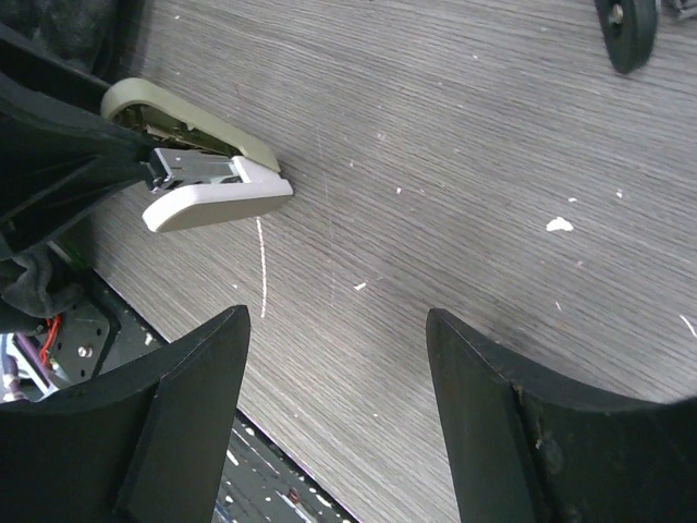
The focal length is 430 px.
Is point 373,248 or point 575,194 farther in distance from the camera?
point 373,248

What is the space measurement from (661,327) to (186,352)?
188mm

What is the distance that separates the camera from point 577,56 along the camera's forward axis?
0.20 meters

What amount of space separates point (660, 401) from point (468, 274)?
0.313 ft

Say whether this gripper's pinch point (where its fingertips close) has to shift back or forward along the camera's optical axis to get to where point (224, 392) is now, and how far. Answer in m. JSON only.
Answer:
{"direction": "back", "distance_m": 0.027}

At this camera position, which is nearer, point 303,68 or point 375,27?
point 375,27

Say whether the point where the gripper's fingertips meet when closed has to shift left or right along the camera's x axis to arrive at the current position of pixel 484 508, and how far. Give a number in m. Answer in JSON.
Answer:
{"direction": "right", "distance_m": 0.033}

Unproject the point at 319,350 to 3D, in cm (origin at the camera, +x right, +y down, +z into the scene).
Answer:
(-1.4, 5.0, 25.5)

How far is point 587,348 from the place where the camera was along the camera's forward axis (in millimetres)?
190

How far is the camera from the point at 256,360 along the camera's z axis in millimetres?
277

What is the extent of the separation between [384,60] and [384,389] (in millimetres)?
186

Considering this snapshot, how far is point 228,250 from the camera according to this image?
0.960 ft

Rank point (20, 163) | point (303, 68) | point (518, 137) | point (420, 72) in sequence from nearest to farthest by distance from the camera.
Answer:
1. point (20, 163)
2. point (518, 137)
3. point (420, 72)
4. point (303, 68)

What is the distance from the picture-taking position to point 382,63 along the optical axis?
245mm

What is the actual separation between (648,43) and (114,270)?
14.50 inches

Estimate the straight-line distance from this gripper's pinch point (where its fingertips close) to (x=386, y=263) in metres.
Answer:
0.09

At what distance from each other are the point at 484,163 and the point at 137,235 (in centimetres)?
26.6

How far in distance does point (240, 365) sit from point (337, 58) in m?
0.20

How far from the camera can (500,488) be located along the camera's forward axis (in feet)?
0.27

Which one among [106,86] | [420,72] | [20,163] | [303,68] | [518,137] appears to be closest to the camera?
[20,163]

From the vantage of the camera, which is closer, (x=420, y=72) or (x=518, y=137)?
(x=518, y=137)

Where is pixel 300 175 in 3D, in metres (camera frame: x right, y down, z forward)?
(-0.027, -0.057, 0.268)

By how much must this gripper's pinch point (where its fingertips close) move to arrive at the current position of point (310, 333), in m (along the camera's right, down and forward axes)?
(-0.017, 0.023, 0.109)

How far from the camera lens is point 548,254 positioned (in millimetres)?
200

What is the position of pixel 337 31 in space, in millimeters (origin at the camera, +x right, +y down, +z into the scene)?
(-3, -144, 260)

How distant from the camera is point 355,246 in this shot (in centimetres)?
24.7

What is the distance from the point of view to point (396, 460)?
0.753 feet
